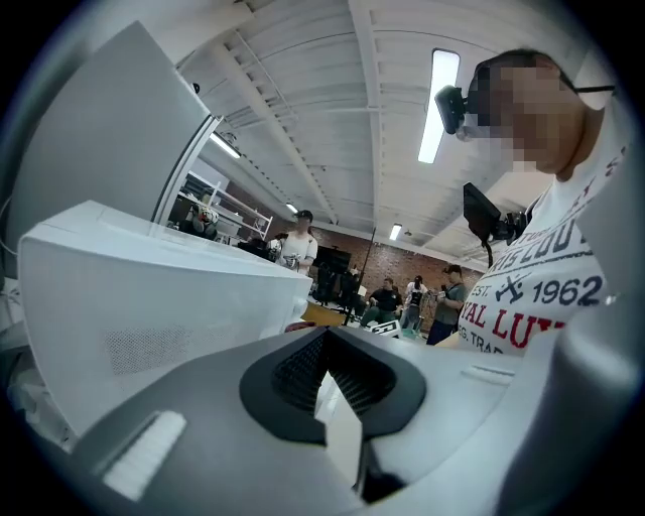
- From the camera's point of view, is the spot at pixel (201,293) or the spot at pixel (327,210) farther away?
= spot at pixel (327,210)
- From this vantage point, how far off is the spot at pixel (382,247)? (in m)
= 4.97
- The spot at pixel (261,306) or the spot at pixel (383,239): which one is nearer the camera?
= spot at pixel (261,306)
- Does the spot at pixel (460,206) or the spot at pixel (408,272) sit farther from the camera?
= spot at pixel (408,272)
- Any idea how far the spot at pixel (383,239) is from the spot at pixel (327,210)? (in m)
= 2.17
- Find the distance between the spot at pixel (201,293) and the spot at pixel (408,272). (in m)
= 5.34
